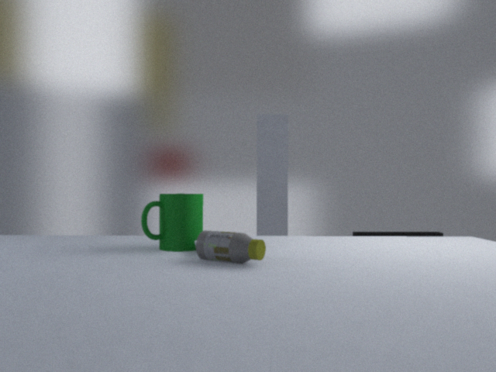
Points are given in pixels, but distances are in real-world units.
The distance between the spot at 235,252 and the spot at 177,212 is 7 inches.
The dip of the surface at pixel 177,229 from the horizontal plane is 90°.
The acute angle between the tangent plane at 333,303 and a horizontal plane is 0°.
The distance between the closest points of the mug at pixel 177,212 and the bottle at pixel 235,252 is 3 inches.
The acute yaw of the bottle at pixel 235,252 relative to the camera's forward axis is 60°.
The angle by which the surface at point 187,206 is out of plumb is 0°.
